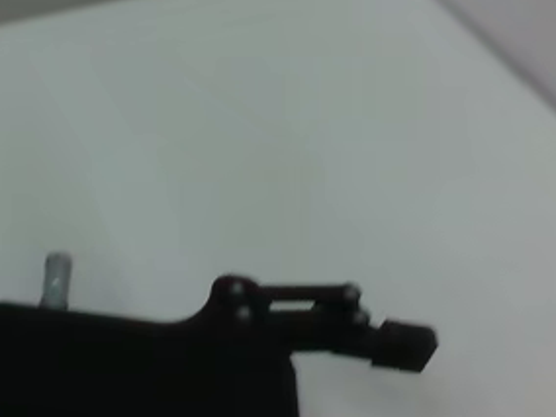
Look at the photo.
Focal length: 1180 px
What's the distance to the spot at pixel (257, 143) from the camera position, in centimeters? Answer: 60.0 cm
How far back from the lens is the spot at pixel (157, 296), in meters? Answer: 0.519 m
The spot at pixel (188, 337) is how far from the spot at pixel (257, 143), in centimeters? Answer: 27.0 cm
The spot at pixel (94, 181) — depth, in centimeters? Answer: 57.8 cm
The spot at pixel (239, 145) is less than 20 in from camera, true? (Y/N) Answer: N
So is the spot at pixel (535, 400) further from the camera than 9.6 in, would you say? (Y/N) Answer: Y
